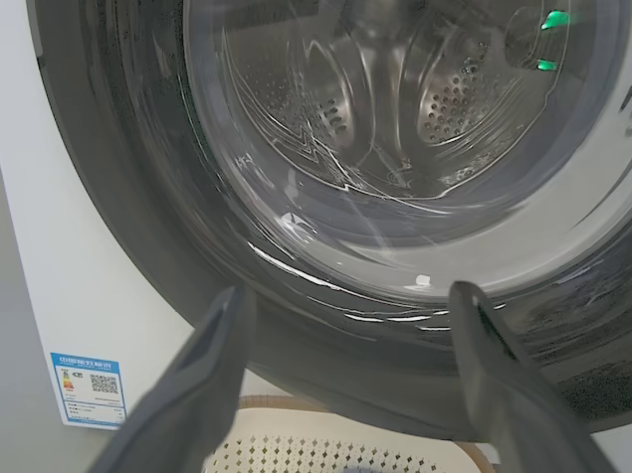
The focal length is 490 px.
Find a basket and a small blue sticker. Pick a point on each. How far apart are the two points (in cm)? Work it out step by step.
Basket: pixel (289, 446), depth ≈ 49.5 cm
Small blue sticker: pixel (90, 380), depth ≈ 49.6 cm
Gap across the image ≈ 21.4 cm
Depth gap = 49.6 - 49.5 = 0.1 cm
Total distance = sqrt(gap across the image^2 + depth gap^2) = sqrt(21.4^2 + 0.1^2) = 21.4 cm
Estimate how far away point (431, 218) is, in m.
0.436
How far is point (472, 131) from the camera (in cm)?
41.1
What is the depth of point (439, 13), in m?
0.361
